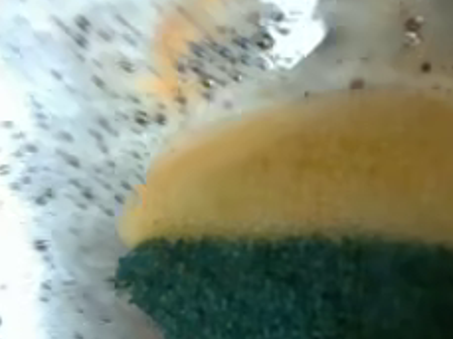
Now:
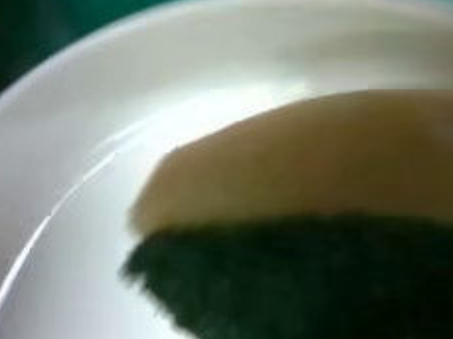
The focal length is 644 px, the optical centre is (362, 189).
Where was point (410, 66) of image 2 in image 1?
out of view
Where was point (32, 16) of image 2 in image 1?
out of view
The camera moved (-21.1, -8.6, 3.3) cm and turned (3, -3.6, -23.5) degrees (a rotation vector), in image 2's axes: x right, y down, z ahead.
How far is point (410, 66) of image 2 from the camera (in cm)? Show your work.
In image 1: out of view, so can't triangulate
Estimated depth ≈ 11.0 cm
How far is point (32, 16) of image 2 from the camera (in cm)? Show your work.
In image 1: out of view, so can't triangulate
Estimated depth ≈ 13.9 cm
